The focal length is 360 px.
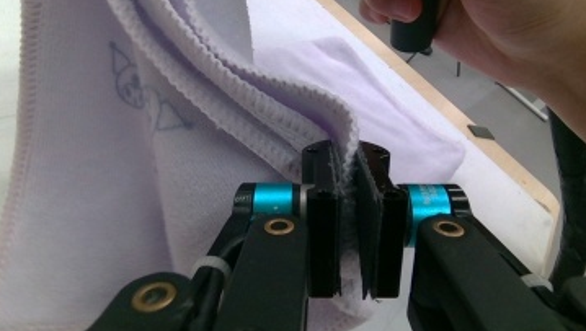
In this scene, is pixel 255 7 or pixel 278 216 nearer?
pixel 278 216

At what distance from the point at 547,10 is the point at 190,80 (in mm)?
148

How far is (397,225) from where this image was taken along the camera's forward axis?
0.253 feet

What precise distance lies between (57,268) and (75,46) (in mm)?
79

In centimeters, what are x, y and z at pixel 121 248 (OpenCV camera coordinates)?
(-7.0, 3.4, 14.9)

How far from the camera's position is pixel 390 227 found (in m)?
0.077

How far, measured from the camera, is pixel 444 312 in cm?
6.5

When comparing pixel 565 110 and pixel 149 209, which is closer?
pixel 149 209

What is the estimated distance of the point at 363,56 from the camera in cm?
42.1

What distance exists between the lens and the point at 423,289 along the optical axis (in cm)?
7.0

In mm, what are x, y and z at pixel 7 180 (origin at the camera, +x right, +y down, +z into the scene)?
(-126, 6, 162)

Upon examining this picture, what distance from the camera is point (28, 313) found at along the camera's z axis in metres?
0.116

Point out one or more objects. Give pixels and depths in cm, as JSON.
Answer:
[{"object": "pale lilac garment", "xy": [208, 147], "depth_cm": 12.4}]

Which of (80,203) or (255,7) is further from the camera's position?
(255,7)

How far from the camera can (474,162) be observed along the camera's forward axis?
0.370 meters

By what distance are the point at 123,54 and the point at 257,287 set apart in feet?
0.352

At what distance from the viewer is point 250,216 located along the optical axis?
0.084m

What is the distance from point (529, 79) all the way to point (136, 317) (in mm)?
211
